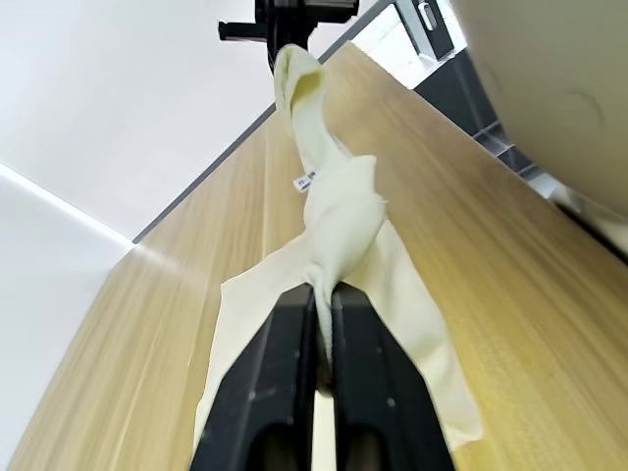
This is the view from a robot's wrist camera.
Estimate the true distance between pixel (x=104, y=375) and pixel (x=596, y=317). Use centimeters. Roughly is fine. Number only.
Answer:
64
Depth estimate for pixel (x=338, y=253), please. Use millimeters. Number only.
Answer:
95
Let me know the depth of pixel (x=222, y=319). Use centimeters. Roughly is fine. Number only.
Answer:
35
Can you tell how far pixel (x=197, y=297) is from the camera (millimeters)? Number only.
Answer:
460
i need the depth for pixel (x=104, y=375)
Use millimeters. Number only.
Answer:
499
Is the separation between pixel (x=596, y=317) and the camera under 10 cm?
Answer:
No.
